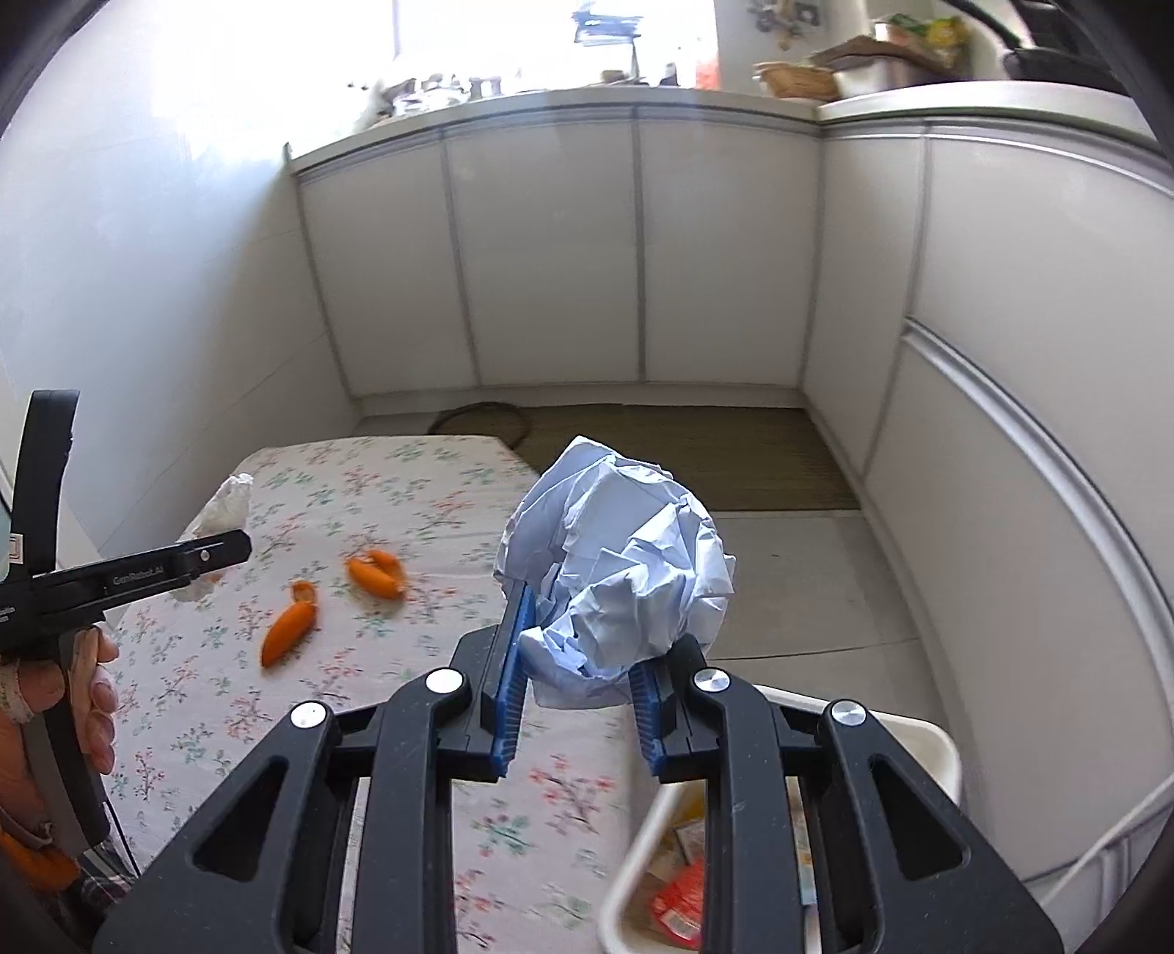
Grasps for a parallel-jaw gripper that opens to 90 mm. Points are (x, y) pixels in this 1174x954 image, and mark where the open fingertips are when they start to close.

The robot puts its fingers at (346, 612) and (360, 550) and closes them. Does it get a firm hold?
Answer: No

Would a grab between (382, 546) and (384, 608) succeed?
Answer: Yes

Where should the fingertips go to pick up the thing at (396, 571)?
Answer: [[352, 590], [404, 560]]

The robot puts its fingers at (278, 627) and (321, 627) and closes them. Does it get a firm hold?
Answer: Yes

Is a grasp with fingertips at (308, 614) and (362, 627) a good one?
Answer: No

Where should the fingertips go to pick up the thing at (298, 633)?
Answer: [[286, 593], [300, 654]]

